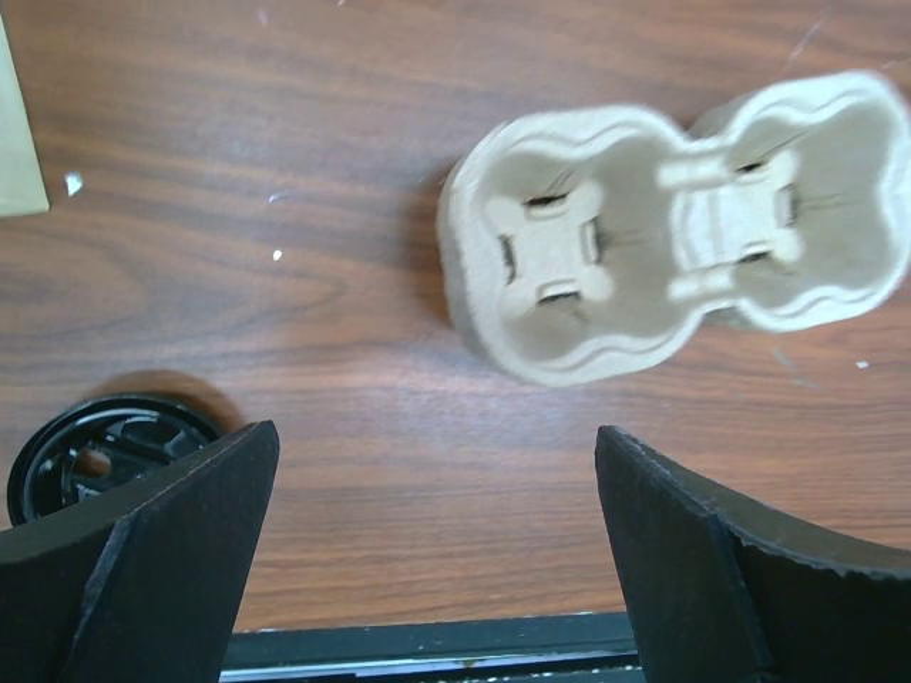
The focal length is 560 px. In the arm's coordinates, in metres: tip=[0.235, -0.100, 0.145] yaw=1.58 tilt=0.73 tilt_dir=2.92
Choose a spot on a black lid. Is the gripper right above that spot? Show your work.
Black lid: at (111, 440)
Spot straight below the gripper: (389, 358)
Error right in the picture ≈ -0.125 m
Error up in the picture ≈ -0.033 m
Picture right, in the arm's axes = (cos(yaw), sin(yaw)) = (cos(1.58), sin(1.58)) = (-0.009, 1.000)
Picture up, in the arm's axes = (-sin(yaw), cos(yaw)) = (-1.000, -0.009)
Move = error right × picture right + error up × picture up = -0.125 × (-0.009, 1.000) + (-0.033) × (-1.000, -0.009) = (0.034, -0.125) m
Target = tip + move = (0.235, -0.100) + (0.034, -0.125) = (0.269, -0.225) m
Length of the move = √(0.034² + (-0.125)²) = 0.130 m
Lined up (within 0.02 m)? 0.130 ≥ 0.02, so no
